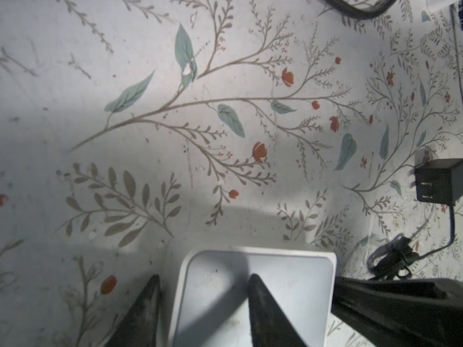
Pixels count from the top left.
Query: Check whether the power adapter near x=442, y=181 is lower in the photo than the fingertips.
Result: no
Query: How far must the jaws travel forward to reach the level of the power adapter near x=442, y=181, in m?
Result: 0.115
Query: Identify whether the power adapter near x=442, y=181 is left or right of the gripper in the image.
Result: right
